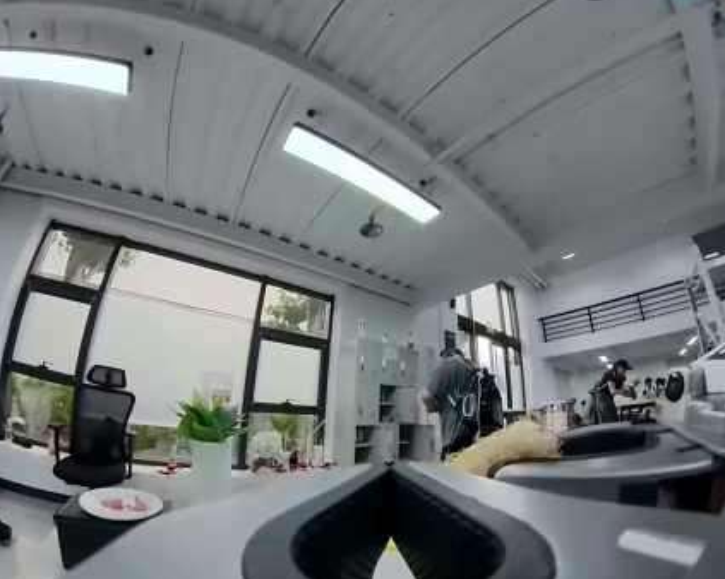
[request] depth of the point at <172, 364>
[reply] 226.5 centimetres
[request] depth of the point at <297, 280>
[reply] 327.3 centimetres
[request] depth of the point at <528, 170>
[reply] 184.9 centimetres
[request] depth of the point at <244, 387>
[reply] 254.8 centimetres
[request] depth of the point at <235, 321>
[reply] 280.2 centimetres
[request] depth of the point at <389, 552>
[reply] 36.1 centimetres
